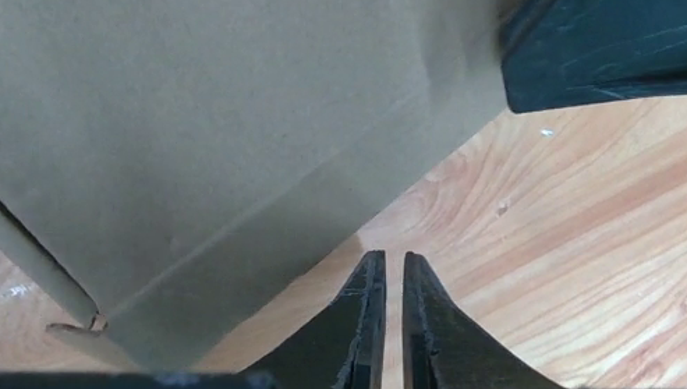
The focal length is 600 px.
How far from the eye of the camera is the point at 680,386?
221 millimetres

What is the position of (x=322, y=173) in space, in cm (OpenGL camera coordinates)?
(-0.5, 0.5, -14.9)

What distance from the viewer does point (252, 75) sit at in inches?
5.32

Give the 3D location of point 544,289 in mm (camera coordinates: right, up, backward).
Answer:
(65, -31, -191)

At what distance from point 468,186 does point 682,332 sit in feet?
0.38

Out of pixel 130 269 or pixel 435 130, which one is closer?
pixel 130 269

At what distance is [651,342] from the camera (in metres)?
0.21

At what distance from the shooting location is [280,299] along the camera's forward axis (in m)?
0.16

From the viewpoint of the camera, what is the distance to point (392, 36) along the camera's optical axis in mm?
141

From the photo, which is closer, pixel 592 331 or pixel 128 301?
pixel 128 301

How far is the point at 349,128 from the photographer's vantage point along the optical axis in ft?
0.49

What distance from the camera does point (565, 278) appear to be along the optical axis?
0.19 metres

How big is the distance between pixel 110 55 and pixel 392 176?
0.07 metres

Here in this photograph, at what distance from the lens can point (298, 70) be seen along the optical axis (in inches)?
5.48

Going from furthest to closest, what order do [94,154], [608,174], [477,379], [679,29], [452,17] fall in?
[608,174]
[452,17]
[94,154]
[679,29]
[477,379]

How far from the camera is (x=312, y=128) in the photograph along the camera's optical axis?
5.69 inches

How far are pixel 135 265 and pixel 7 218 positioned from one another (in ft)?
0.08

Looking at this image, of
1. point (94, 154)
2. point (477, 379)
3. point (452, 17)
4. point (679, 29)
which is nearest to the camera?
point (477, 379)

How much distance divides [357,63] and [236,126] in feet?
0.10

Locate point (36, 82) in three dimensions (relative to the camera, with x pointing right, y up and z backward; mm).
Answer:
(-58, 21, -119)

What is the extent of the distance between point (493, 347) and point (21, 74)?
0.10 metres

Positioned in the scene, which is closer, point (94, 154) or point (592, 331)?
point (94, 154)
